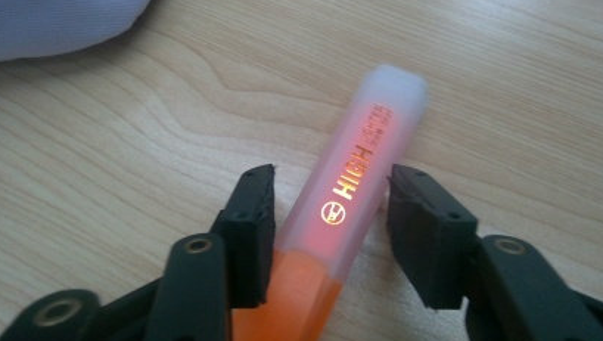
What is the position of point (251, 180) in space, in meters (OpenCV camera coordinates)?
(-0.013, 0.003, 0.086)

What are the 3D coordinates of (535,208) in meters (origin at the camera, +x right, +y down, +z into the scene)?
(0.083, 0.014, 0.111)

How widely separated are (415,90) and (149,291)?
8.8cm

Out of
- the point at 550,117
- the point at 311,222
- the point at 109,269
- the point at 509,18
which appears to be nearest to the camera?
the point at 311,222

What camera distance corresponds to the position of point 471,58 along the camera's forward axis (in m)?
0.140

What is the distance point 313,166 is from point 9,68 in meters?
0.141

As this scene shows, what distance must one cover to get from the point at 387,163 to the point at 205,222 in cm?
6.4

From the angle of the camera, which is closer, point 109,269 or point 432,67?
point 109,269

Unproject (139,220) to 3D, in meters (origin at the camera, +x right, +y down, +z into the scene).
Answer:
(-0.057, 0.018, 0.112)

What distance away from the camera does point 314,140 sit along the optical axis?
0.407 feet

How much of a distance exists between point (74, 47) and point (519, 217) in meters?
0.180

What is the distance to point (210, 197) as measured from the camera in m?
0.115

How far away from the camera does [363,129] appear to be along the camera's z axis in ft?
0.332

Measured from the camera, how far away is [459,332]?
96 millimetres

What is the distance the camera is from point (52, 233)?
11.1 centimetres

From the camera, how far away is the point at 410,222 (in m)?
0.079

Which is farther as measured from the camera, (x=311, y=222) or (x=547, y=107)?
(x=547, y=107)

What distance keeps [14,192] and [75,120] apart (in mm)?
34

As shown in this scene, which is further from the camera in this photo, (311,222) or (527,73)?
(527,73)

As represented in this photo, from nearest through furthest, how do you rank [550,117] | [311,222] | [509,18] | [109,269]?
1. [311,222]
2. [109,269]
3. [550,117]
4. [509,18]

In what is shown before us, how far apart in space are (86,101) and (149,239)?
6.9 cm

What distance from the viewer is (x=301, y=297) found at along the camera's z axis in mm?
77

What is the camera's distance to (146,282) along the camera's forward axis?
0.104m
